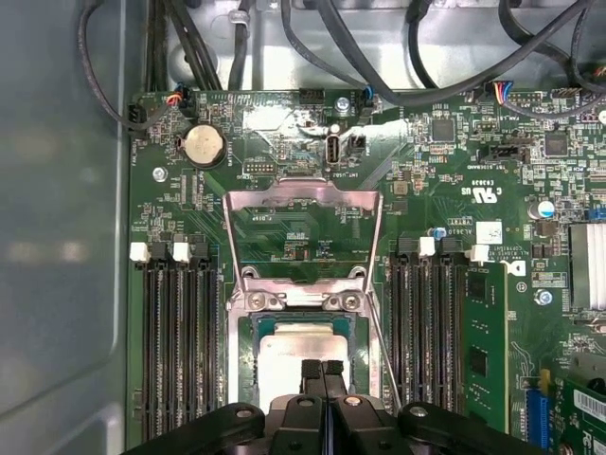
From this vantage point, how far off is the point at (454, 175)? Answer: About 7.5 inches
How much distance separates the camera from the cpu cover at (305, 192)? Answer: About 7.3 inches
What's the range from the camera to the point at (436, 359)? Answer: About 7.3 inches
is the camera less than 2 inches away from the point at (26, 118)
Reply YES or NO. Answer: NO
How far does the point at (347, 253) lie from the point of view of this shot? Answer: About 7.5 inches
